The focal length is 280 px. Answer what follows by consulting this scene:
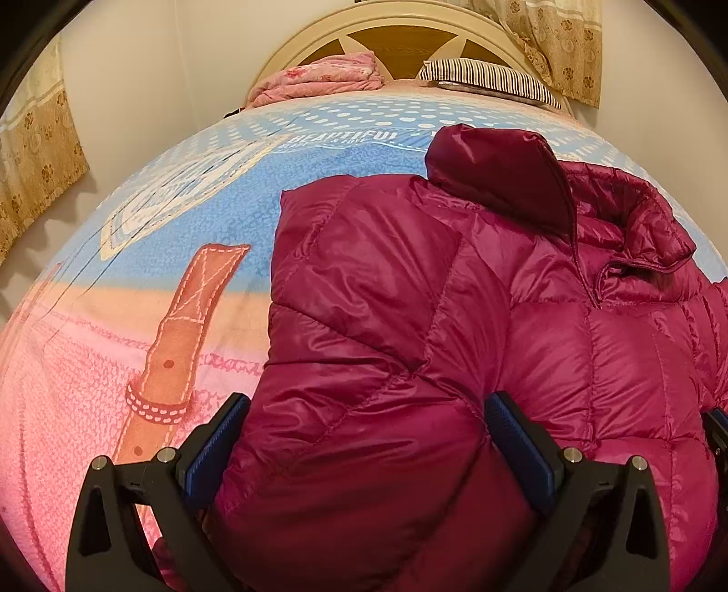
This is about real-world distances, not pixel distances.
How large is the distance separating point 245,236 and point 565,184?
220mm

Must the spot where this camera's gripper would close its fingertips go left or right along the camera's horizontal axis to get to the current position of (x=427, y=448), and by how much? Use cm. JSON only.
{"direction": "right", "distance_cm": 1.8}

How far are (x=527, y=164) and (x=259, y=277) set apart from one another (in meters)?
0.173

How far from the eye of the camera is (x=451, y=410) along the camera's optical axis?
8.5 cm

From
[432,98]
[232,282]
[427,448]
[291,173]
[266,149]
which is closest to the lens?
[427,448]

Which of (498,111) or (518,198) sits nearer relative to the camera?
(518,198)

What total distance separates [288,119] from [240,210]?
0.470 metres

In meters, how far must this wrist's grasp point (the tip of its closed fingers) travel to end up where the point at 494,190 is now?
0.139

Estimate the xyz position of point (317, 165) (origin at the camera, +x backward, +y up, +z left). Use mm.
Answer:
(-276, 163, 55)

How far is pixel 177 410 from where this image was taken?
11.3cm

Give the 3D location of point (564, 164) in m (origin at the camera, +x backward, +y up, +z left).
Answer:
(-0.186, 0.139, -0.185)

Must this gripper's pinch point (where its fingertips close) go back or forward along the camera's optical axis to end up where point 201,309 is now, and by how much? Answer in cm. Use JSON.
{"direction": "forward", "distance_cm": 2.4}

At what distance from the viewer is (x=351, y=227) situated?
103mm

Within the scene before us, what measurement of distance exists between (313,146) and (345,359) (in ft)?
1.151

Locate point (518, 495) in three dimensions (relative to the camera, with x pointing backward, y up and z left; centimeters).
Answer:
(-6.5, -5.7, -4.8)

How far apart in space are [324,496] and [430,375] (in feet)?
0.162

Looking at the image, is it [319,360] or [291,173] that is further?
[291,173]

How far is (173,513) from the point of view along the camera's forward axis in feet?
0.124

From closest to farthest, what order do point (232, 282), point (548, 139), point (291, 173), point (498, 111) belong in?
point (232, 282)
point (291, 173)
point (548, 139)
point (498, 111)

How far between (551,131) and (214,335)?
0.765 metres

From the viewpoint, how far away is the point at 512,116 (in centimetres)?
52.1

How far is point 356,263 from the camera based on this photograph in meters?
0.096

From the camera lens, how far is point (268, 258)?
7.05 inches

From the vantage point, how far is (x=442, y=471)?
7.3 cm

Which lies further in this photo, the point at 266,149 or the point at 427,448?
the point at 266,149

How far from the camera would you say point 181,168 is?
1.292ft

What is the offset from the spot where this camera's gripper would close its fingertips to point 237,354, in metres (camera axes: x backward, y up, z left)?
(-0.003, 0.013, 0.067)
